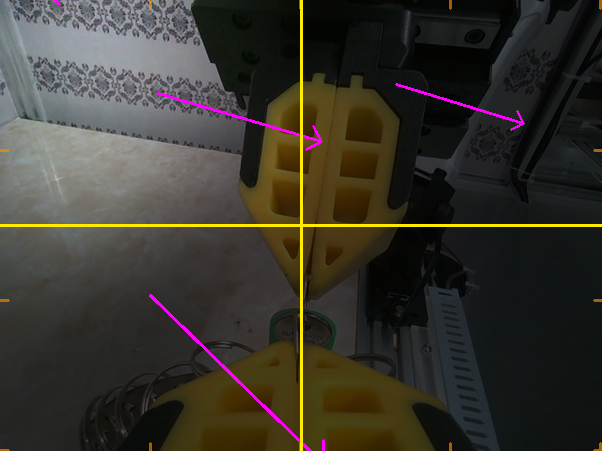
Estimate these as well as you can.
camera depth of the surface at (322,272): 10.9 cm
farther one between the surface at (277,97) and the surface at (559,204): the surface at (559,204)
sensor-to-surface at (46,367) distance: 34.0 cm
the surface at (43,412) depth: 31.0 cm
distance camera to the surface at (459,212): 62.2 cm
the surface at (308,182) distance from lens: 10.9 cm
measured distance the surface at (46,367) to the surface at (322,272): 35.2 cm
